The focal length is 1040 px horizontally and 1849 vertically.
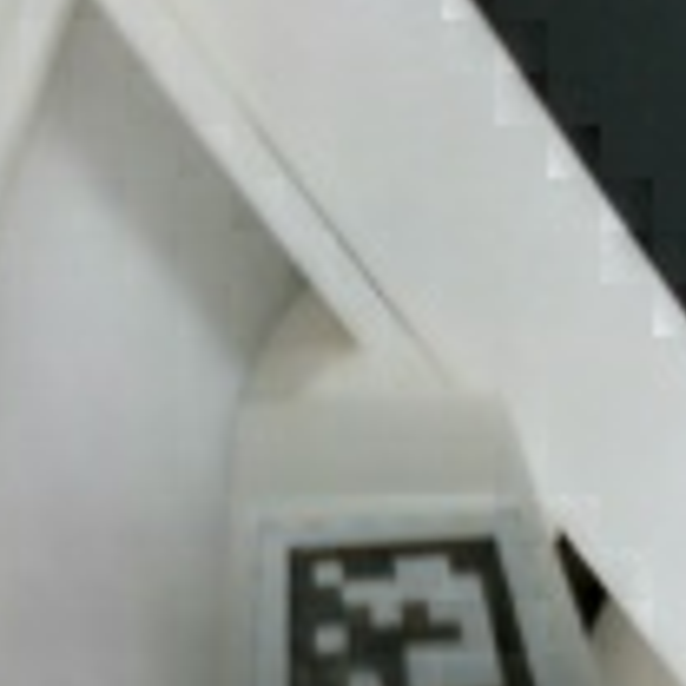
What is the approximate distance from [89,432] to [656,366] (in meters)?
0.077

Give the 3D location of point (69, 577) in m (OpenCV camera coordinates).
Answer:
(-0.040, 0.019, 0.150)

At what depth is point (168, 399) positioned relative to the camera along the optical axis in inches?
5.83

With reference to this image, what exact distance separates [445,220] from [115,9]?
3.9cm

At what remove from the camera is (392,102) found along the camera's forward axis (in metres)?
0.117

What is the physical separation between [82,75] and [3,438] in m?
0.031

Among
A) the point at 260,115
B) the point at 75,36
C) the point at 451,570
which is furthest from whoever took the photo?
the point at 75,36

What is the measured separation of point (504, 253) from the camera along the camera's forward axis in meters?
0.121

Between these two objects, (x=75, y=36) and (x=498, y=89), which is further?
(x=75, y=36)

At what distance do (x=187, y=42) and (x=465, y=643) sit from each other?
53mm

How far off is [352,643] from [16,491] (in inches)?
3.17

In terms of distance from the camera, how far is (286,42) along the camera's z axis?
11.5cm

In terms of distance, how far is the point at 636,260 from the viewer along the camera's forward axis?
0.403ft

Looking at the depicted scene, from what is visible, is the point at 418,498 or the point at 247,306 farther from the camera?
the point at 247,306

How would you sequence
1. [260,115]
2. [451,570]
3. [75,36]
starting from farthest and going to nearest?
[75,36], [260,115], [451,570]

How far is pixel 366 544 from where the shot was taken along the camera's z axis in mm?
91

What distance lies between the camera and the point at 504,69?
0.386 feet

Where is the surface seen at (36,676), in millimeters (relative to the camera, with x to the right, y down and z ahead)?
(-45, 28, 152)

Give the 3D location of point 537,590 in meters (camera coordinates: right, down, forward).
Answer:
(0.016, 0.012, 0.087)

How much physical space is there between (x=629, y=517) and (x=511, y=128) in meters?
0.032

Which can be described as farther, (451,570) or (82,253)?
(82,253)

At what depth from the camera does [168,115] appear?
14.3 centimetres

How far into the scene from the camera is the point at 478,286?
121 mm
